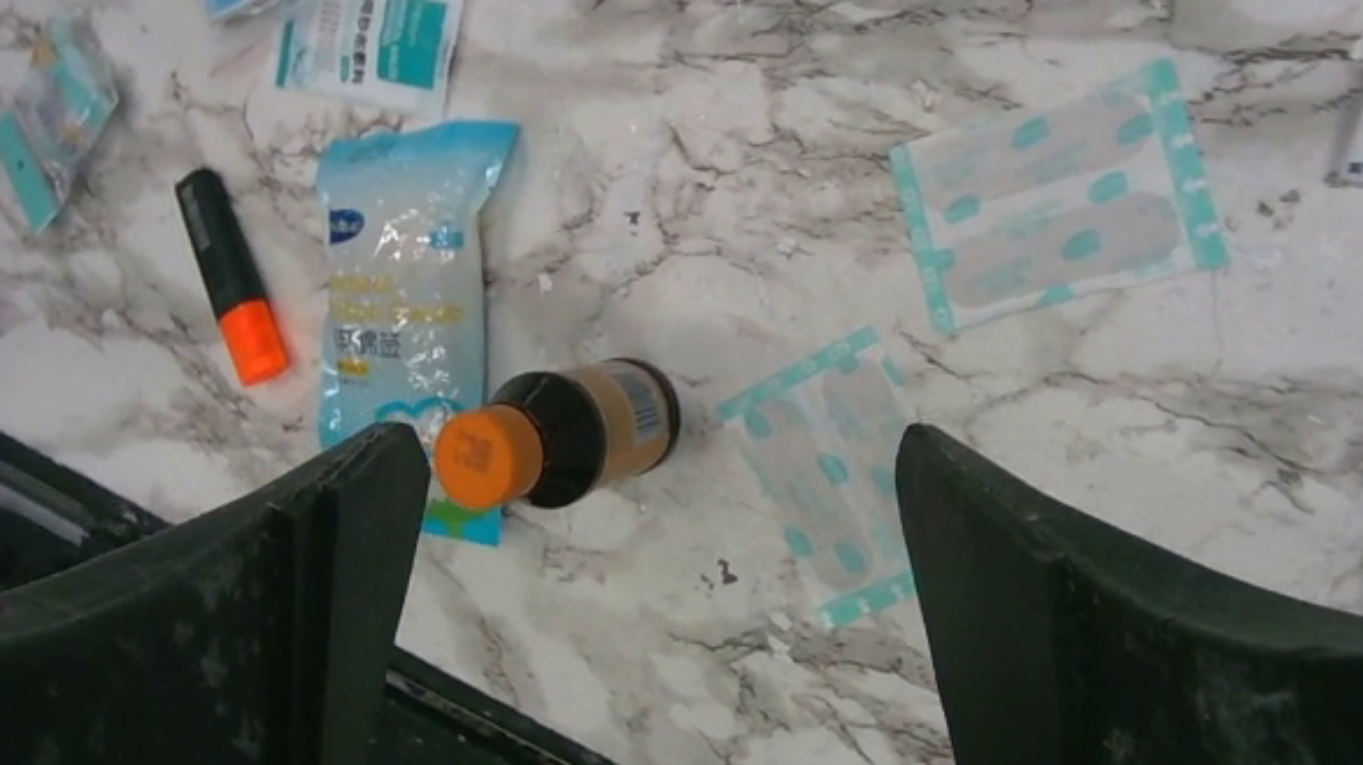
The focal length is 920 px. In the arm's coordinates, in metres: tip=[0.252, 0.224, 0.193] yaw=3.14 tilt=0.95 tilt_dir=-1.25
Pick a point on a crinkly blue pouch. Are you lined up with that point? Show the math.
Crinkly blue pouch: pixel (401, 194)
Going straight down, the gripper lands at: (888, 389)
Offset right in the image ≈ -0.187 m
Offset up in the image ≈ 0.078 m
Image right, in the arm's axes = (cos(yaw), sin(yaw)) = (cos(3.14), sin(3.14)) = (-1.000, 0.002)
Image up, in the arm's axes = (-sin(yaw), cos(yaw)) = (-0.002, -1.000)
Move = offset right * image right + offset up * image up = -0.187 * (-1.000, 0.002) + 0.078 * (-0.002, -1.000) = (0.187, -0.078) m
New position = tip + move = (0.252, 0.224) + (0.187, -0.078) = (0.439, 0.146) m
Distance to move = sqrt(0.187^2 + (-0.078)^2) = 0.203 m
Lined up (within 0.02 m)? 0.203 >= 0.02, so no
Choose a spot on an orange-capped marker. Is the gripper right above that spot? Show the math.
Orange-capped marker: pixel (226, 263)
Going straight down, the gripper lands at: (888, 389)
Offset right in the image ≈ -0.300 m
Offset up in the image ≈ 0.057 m
Image right, in the arm's axes = (cos(yaw), sin(yaw)) = (cos(3.14), sin(3.14)) = (-1.000, 0.002)
Image up, in the arm's axes = (-sin(yaw), cos(yaw)) = (-0.002, -1.000)
Move = offset right * image right + offset up * image up = -0.300 * (-1.000, 0.002) + 0.057 * (-0.002, -1.000) = (0.300, -0.058) m
New position = tip + move = (0.252, 0.224) + (0.300, -0.058) = (0.552, 0.166) m
Distance to move = sqrt(0.300^2 + (-0.058)^2) = 0.306 m
Lined up (within 0.02 m)? 0.306 >= 0.02, so no
